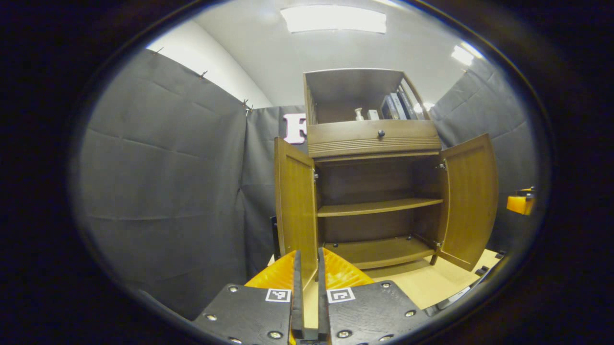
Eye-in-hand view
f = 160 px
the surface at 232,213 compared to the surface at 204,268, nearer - the surface at 204,268
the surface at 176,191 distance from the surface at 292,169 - 797 millimetres
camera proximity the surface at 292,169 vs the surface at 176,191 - the surface at 292,169
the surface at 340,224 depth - 984 millimetres
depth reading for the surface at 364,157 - 612 millimetres
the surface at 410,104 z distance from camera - 714 millimetres
